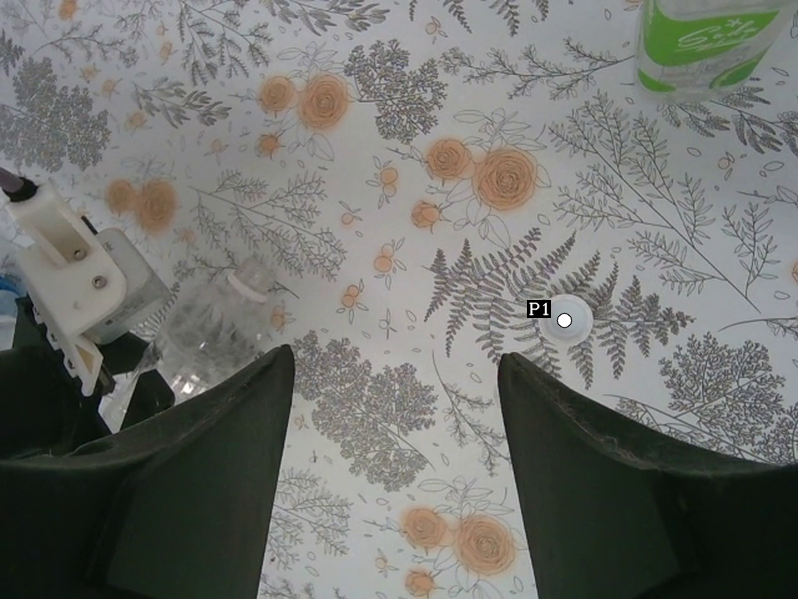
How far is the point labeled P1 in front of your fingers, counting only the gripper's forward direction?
3.9 inches

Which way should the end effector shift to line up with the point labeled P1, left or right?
right

